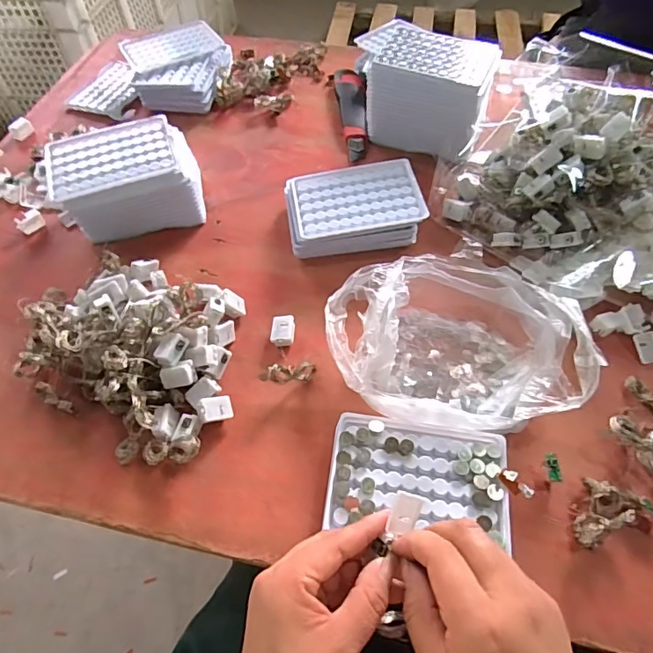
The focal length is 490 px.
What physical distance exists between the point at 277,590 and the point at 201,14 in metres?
1.652

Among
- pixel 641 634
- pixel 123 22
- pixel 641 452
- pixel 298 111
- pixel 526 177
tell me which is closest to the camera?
pixel 641 634

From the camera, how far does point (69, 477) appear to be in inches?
15.61

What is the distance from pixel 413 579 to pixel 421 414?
0.440 feet

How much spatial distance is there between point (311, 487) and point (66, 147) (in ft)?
1.419

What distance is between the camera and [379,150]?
61.0cm

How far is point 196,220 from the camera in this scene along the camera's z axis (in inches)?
21.40

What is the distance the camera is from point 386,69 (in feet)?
1.779

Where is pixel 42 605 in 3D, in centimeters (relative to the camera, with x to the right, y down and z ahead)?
(-46.7, 46.0, 80.5)

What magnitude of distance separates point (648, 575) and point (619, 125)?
38.4 centimetres

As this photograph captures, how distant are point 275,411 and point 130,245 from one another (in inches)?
9.76

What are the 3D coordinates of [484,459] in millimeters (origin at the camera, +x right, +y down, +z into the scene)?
(120, 101, 371)

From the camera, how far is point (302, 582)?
269 millimetres

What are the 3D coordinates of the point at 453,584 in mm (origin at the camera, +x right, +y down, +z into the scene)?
(65, 133, 252)

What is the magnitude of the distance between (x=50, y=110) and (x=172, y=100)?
0.181 metres

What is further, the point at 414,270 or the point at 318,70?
the point at 318,70

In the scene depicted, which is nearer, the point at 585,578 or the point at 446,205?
the point at 585,578

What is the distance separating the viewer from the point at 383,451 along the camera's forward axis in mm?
379

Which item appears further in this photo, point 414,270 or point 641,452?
point 414,270

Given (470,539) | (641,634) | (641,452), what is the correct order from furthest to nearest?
(641,452)
(641,634)
(470,539)

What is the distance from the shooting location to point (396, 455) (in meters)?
0.377

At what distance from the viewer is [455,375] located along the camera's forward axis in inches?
17.22

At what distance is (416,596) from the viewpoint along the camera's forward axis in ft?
0.908
